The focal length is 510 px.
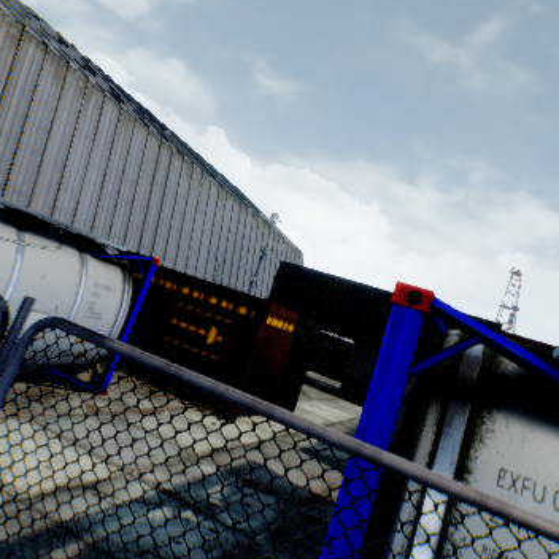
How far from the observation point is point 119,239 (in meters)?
30.3

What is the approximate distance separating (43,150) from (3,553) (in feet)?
76.3

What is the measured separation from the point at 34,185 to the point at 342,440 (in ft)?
83.1

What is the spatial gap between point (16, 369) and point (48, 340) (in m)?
6.97

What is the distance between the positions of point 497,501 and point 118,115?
30.7 m

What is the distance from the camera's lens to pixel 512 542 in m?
2.77

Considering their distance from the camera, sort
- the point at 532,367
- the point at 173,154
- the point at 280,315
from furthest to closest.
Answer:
the point at 173,154, the point at 280,315, the point at 532,367

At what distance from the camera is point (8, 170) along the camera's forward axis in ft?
74.8

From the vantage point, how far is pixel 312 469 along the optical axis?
11137mm

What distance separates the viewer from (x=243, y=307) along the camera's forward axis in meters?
13.3

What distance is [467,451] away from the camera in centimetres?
299

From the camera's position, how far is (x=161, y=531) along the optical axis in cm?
620

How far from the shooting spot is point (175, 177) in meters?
35.2

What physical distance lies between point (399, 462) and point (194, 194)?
36823 mm

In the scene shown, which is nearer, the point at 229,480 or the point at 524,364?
the point at 524,364

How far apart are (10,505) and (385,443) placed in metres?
4.41

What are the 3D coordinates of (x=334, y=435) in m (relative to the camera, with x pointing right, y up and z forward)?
(0.25, -0.67, 2.37)

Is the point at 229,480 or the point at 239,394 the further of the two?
the point at 229,480

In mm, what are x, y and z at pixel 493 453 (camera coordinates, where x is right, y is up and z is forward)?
(1204, -950, 2961)

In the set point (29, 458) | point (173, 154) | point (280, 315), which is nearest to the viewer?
point (29, 458)

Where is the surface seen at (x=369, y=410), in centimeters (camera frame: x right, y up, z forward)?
(53, -74, 307)

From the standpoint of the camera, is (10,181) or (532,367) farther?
(10,181)

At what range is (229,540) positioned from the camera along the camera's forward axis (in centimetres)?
654
